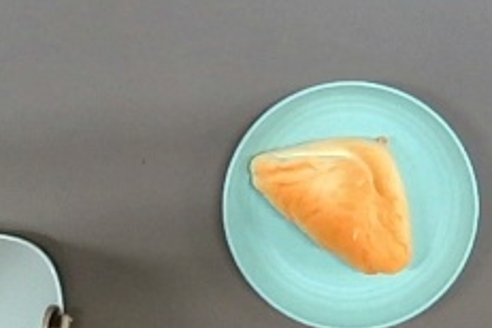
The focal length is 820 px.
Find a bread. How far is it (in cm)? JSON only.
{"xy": [339, 188], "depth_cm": 62.7}
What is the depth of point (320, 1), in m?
0.658
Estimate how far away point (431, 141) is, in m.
0.654
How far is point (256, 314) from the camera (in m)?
0.673
